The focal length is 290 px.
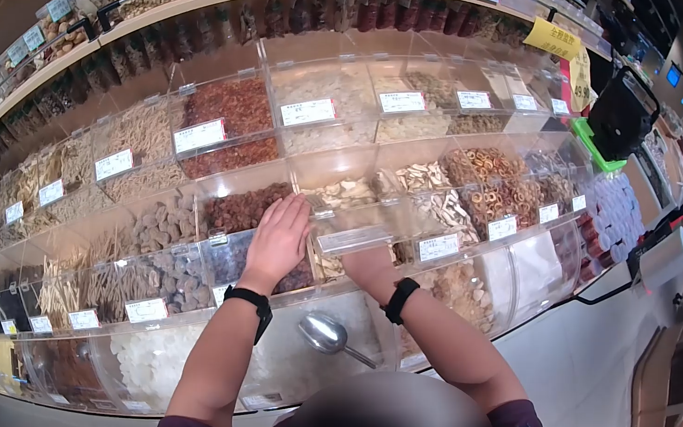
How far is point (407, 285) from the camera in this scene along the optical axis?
38.8 centimetres

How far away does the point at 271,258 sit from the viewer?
42.9cm

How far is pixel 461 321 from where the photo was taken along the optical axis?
34.5cm

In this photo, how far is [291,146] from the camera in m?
0.539

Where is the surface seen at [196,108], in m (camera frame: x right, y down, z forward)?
(-0.324, -0.248, 0.564)

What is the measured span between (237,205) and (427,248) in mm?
395

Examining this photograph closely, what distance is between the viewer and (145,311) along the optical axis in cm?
41.7

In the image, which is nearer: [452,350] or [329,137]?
[452,350]

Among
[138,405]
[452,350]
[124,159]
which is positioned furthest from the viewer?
[138,405]

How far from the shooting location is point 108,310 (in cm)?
45.3

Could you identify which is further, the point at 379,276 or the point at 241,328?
the point at 379,276

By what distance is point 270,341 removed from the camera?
0.727 m

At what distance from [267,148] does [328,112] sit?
5.20 inches

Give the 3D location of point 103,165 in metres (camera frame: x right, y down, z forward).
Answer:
(-0.454, -0.104, 0.405)

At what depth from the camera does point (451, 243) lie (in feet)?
1.777

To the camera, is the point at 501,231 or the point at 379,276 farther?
the point at 501,231

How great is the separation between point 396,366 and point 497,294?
0.416m

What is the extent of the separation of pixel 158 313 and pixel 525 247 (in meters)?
1.102

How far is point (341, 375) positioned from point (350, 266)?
17.53 inches

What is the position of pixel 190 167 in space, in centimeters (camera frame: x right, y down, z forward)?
(-28.8, -9.3, 48.9)

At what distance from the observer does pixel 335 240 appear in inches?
15.37

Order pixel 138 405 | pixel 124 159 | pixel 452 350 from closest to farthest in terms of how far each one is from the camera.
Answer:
1. pixel 452 350
2. pixel 124 159
3. pixel 138 405

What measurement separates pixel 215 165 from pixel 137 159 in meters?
0.167
